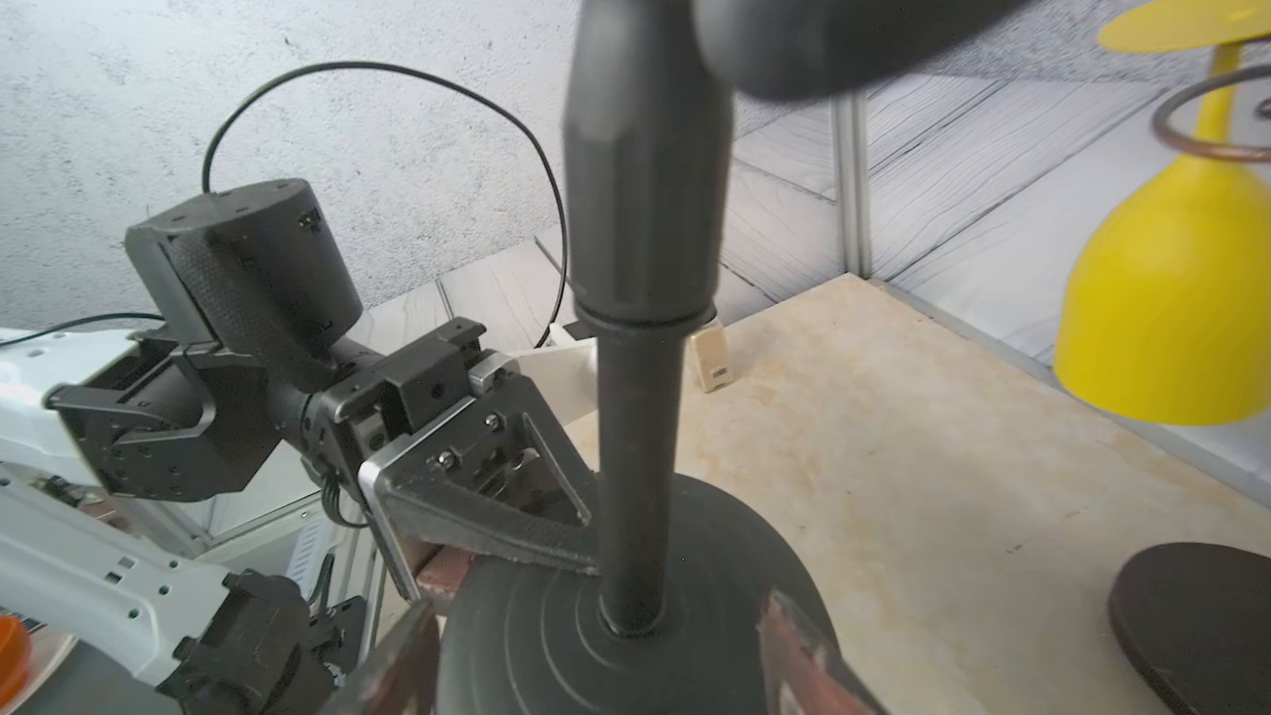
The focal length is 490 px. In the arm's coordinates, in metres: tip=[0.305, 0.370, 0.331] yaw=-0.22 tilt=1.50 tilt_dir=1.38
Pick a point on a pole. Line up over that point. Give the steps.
Pole: at (632, 465)
Going straight down, the gripper lands at: (650, 707)
Gap right in the image ≈ 0.012 m (measured parallel to the ground, though from here the point appears left of the landing spot)
Gap up in the image ≈ 0.012 m
Image right, in the arm's axes = (cos(yaw), sin(yaw)) = (cos(-0.22), sin(-0.22)) = (0.976, -0.218)
Image up, in the arm's axes = (-sin(yaw), cos(yaw)) = (0.218, 0.976)
Move = gap right × image right + gap up × image up = 0.012 × (0.976, -0.218) + 0.012 × (0.218, 0.976) = (0.014, 0.009) m
Target = tip + move = (0.305, 0.370) + (0.014, 0.009) = (0.319, 0.379) m
Distance to move = √(0.014² + 0.009²) = 0.017 m
Lined up to begin with (within 0.02 m)? 0.017 < 0.02, so yes
